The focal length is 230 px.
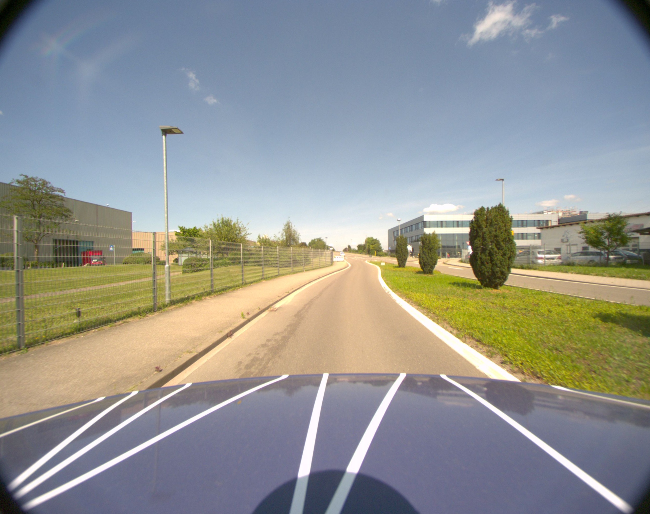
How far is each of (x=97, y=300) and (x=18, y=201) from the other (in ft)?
155

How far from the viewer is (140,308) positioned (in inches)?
250

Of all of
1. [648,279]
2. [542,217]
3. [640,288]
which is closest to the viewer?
[640,288]

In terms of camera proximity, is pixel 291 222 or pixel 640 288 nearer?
pixel 640 288

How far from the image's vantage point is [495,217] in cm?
818

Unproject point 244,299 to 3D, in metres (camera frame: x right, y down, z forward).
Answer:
(-3.09, 1.48, 8.61)

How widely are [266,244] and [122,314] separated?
2452 cm

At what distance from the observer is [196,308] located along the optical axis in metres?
7.02

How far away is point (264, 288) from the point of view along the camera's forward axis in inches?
439

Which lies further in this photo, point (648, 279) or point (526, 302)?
point (648, 279)

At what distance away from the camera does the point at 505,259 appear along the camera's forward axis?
8.06 m

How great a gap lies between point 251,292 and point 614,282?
17.2 meters

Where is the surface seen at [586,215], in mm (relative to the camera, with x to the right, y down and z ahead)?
(88262, -14792, 77451)

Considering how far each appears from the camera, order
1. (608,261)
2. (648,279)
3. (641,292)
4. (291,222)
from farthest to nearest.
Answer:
(291,222), (608,261), (648,279), (641,292)

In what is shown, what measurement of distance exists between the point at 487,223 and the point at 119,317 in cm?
1182

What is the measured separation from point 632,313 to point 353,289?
8510mm

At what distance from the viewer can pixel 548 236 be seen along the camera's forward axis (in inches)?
1602

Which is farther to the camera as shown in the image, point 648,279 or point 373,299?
point 648,279

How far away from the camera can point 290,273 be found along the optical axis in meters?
18.0

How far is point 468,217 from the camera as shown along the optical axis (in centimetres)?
7654

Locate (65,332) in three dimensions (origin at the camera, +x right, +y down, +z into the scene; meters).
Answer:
(-5.14, 1.43, 4.50)

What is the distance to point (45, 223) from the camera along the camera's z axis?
3322 centimetres

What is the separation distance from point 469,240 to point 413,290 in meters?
3.09
